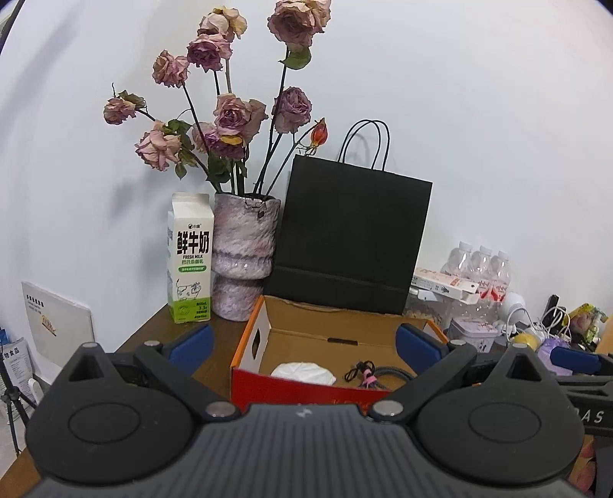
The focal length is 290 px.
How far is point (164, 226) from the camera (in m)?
0.623
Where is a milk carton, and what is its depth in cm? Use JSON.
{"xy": [190, 218], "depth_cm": 45.4}
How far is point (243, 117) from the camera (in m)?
0.359
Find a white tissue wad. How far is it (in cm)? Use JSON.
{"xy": [303, 372], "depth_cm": 39.7}
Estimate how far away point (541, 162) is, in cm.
54.3
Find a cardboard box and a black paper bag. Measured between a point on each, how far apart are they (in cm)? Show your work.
Cardboard box: at (284, 331), depth ≈ 52.9 cm
Black paper bag: at (349, 234), depth ≈ 50.0 cm
Offset across the image ≈ 21.7 cm
Depth offset = 52.9 - 50.0 = 2.9 cm
Distance = sqrt(offset across the image^2 + depth offset^2) = sqrt(21.7^2 + 2.9^2) = 21.9 cm
